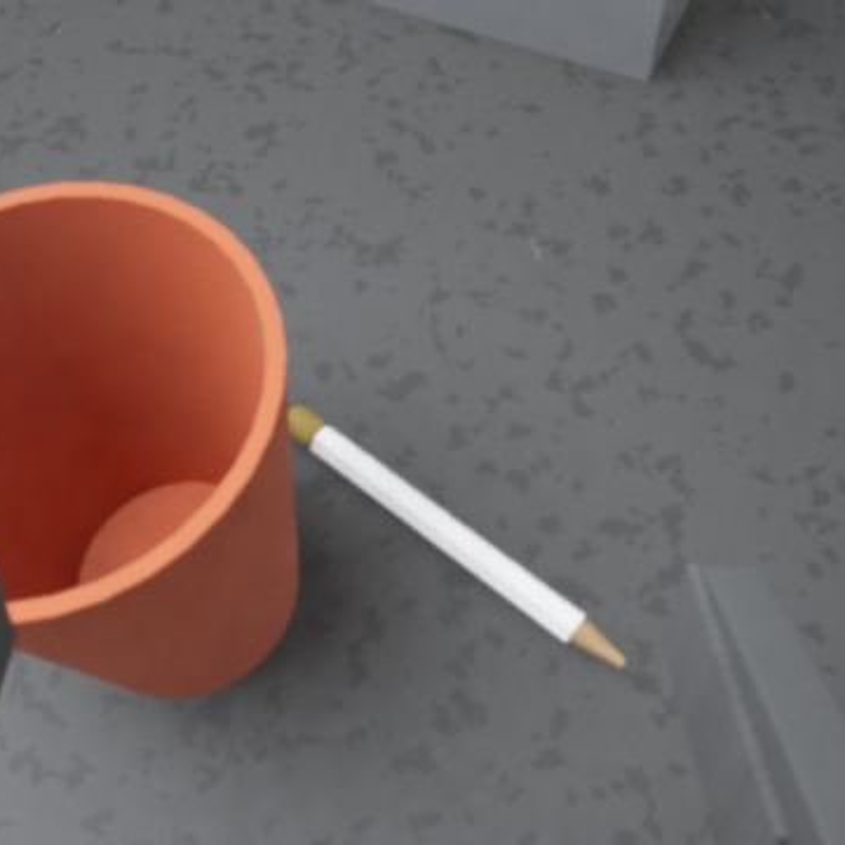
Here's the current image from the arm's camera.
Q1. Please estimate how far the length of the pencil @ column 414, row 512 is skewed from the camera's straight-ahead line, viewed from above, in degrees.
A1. 47°

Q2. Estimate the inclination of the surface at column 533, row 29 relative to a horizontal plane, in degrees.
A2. 90°

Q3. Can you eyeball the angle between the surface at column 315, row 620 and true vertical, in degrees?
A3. 90°

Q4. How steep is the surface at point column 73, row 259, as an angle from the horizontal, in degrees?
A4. 83°

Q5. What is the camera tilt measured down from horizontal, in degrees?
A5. 62°

